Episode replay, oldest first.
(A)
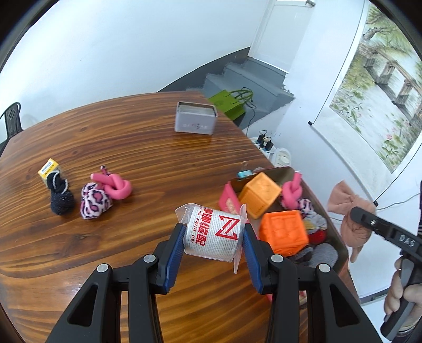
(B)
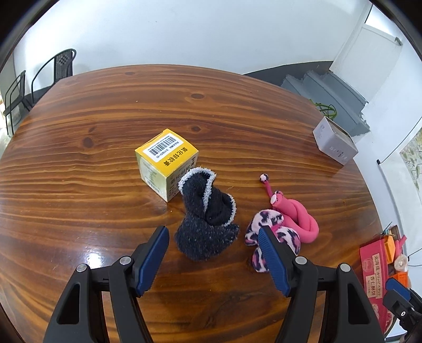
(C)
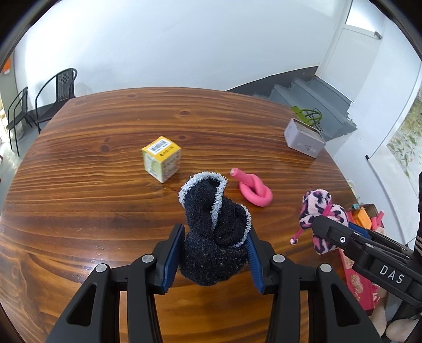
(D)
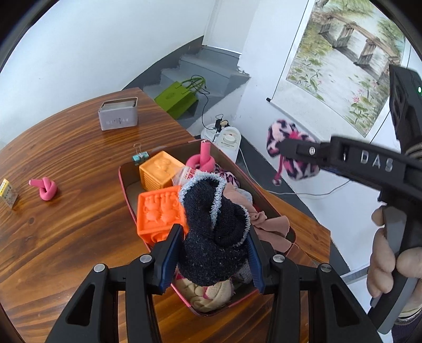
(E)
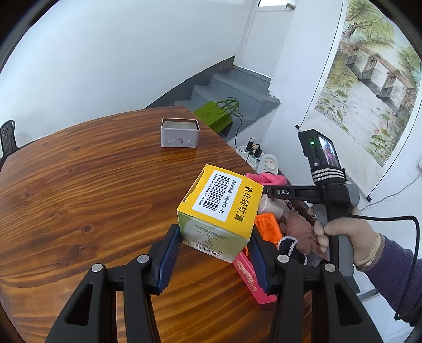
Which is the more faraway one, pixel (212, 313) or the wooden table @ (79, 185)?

wooden table @ (79, 185)

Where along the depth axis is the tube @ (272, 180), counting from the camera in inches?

11.5

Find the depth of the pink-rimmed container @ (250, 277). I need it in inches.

8.4

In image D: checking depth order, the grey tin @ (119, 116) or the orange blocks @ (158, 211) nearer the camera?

orange blocks

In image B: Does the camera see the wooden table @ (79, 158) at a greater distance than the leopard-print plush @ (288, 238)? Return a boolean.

true

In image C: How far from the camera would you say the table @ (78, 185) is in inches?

8.6

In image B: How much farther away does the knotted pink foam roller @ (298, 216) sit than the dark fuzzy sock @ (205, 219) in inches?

2.3

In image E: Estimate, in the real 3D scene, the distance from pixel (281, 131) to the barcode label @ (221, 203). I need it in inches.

55.5

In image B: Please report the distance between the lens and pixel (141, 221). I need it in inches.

6.1

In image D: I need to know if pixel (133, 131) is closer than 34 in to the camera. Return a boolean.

true

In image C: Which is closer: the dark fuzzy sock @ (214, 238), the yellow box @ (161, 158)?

dark fuzzy sock

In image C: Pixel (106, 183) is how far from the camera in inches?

9.3

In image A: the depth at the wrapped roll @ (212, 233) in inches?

4.3

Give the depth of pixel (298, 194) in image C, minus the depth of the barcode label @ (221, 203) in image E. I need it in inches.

8.4

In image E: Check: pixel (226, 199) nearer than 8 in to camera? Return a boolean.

true

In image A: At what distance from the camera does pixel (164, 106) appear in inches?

19.9

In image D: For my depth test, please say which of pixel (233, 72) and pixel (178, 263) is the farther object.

pixel (233, 72)

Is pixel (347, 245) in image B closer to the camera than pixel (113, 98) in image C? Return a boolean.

true

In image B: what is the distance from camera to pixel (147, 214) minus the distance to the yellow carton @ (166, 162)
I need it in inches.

0.9

